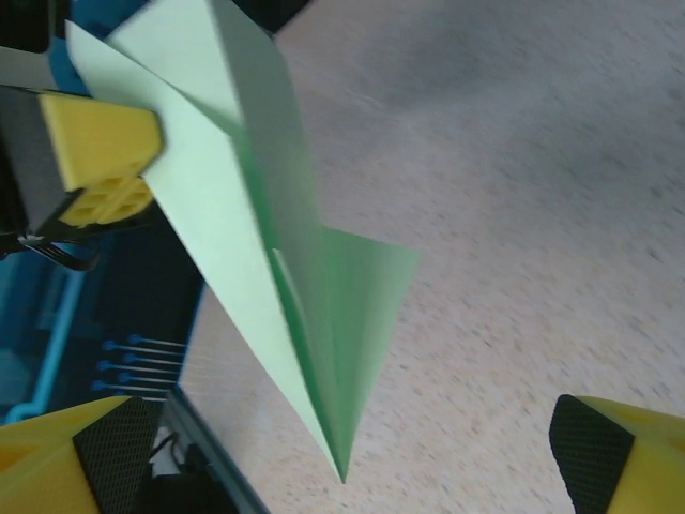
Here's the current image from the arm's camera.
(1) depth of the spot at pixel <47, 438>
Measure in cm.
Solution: 7.0 cm
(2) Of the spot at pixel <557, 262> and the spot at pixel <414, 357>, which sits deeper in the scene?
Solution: the spot at pixel <414, 357>
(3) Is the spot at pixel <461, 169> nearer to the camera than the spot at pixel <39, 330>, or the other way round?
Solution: the spot at pixel <461, 169>
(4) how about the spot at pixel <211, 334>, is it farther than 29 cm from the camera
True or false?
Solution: true
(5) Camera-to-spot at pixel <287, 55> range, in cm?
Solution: 74.2 cm
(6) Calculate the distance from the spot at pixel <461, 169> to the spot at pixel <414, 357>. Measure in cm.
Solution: 14.9 cm
